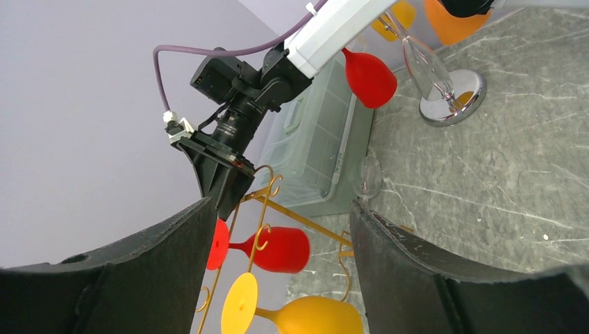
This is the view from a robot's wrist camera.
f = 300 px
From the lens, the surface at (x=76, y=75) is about 623 millimeters away.
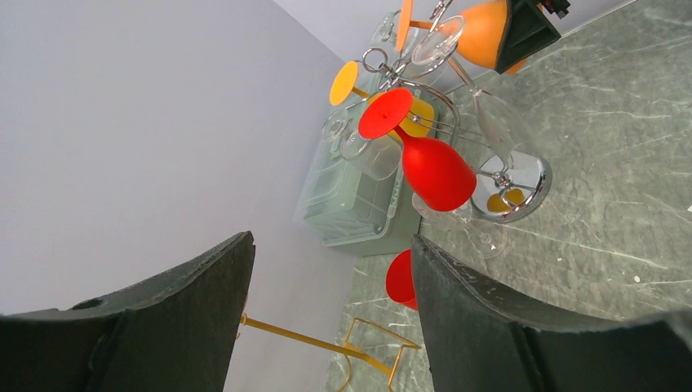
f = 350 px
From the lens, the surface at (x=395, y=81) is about 445 millimeters away.
